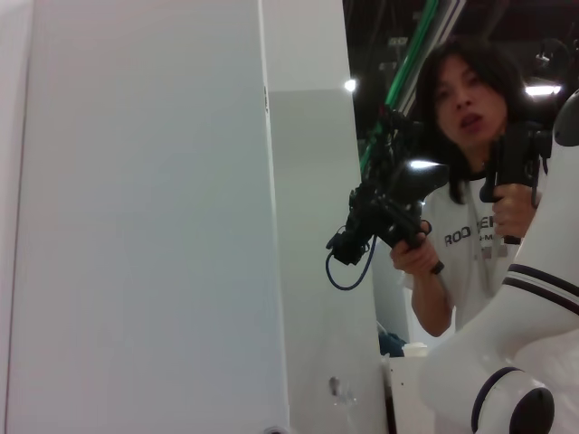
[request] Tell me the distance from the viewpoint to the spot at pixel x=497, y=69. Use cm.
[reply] 103.8 cm
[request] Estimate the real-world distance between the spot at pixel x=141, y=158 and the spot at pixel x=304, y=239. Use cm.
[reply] 119.2 cm
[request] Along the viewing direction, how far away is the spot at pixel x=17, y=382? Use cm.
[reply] 78.7 cm
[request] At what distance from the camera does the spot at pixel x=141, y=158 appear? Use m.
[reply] 0.868 m
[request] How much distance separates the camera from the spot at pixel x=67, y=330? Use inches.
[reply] 31.7 in
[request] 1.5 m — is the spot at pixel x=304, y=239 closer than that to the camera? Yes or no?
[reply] no
